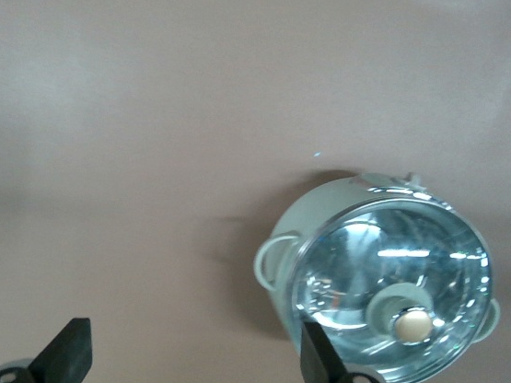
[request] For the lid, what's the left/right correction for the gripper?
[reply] right: 171 millimetres
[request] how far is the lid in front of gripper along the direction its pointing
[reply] 202 millimetres
